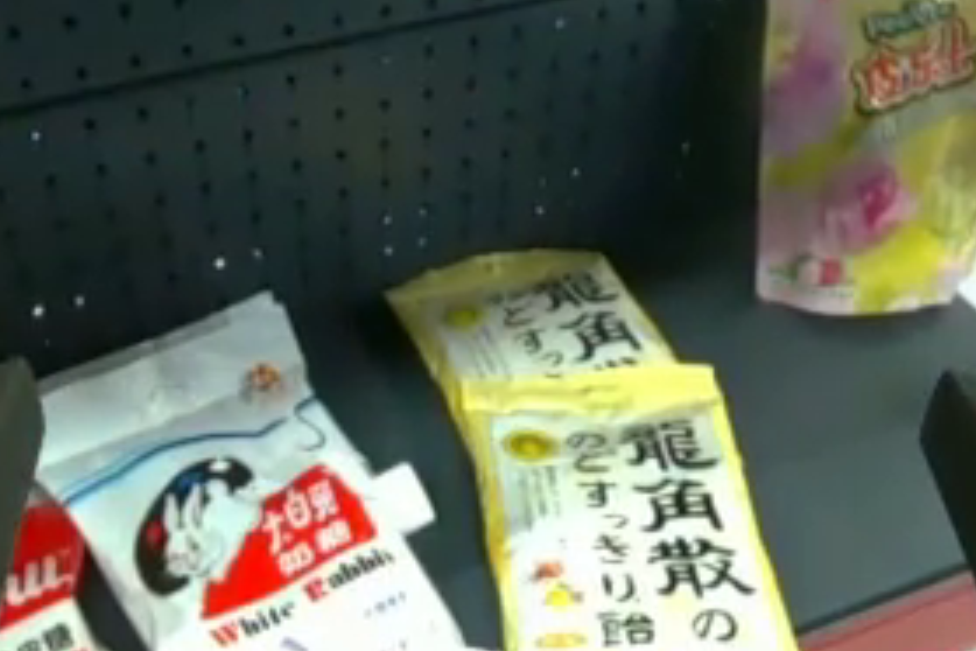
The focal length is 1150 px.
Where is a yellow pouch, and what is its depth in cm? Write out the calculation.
Location: (641, 607)
Endpoints: (491, 552), (755, 517)
Size in the image = sqrt((755 - 491)^2 + (552 - 517)^2) = 266 px
True size ≈ 12.4 cm
Distance from the camera = focal length * true size / size in the image = 1150 * 12.4 / 266 = 53.6 cm
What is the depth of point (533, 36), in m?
0.590
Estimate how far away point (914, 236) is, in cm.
63.3
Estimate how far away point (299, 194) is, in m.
0.598
